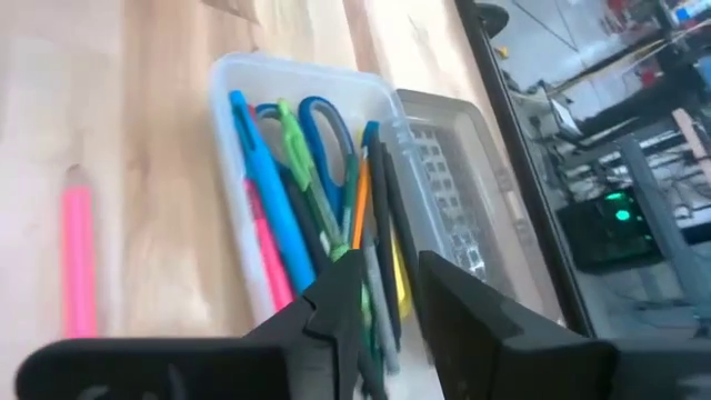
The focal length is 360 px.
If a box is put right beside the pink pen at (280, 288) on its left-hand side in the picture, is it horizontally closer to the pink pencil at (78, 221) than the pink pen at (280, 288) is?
yes
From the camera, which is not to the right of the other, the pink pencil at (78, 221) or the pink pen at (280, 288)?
the pink pencil
